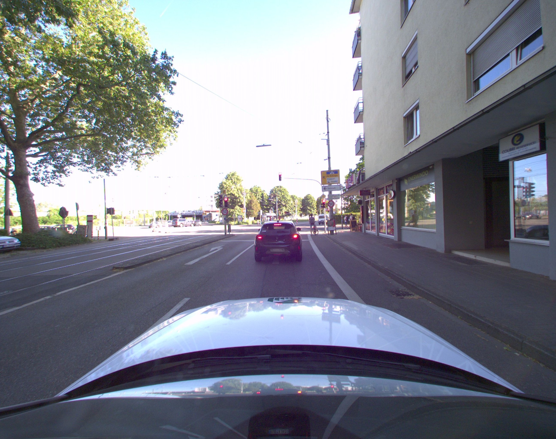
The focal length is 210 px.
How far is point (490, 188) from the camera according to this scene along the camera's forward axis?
707 centimetres

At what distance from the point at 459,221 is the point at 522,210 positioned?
2395mm

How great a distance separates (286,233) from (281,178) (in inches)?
568

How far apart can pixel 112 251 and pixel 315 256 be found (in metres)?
10.2

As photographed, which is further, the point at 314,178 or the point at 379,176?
the point at 314,178

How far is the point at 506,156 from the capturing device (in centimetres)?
480

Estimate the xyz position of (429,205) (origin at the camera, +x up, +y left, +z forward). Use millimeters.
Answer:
(569, -6450, 9063)

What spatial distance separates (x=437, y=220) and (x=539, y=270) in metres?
3.20

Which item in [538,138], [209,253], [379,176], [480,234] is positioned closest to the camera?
[538,138]

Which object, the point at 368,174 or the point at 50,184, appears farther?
the point at 50,184

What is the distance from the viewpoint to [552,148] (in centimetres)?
392

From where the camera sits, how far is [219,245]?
40.5 ft

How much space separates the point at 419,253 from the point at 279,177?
1539cm

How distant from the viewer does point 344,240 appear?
12.1m

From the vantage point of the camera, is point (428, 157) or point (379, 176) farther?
point (379, 176)

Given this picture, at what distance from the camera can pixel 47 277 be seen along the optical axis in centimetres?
569

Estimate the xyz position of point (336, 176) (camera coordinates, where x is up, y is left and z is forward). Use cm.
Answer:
(347, -457, 1741)

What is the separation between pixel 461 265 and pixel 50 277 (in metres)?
11.0

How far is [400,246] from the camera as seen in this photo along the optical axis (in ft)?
28.5

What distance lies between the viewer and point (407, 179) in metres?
9.73

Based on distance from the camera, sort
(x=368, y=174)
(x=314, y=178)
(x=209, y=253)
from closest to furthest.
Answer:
(x=209, y=253)
(x=368, y=174)
(x=314, y=178)

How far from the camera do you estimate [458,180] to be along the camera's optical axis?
7.00 m

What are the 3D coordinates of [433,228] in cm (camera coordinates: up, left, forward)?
(-39, -577, 792)
